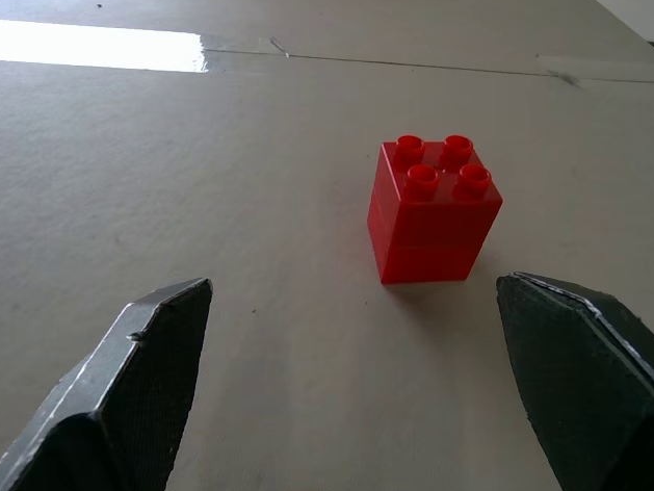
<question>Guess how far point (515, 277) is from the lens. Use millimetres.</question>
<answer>95</answer>
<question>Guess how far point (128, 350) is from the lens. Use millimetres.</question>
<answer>64</answer>
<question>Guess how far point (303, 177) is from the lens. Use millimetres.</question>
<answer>173</answer>
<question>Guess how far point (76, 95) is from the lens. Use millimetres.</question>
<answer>197</answer>
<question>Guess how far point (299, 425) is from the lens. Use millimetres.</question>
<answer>109</answer>
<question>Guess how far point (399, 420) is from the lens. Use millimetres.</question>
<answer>113</answer>
